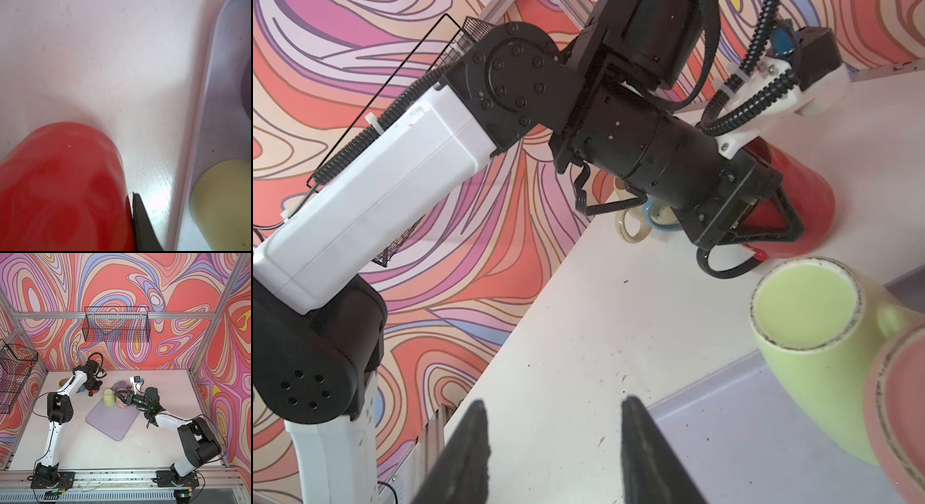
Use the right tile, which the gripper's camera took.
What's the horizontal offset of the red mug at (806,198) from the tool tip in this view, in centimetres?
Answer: My estimate is 21.6 cm to the right.
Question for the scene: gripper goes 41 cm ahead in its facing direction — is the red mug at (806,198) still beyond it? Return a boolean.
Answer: false
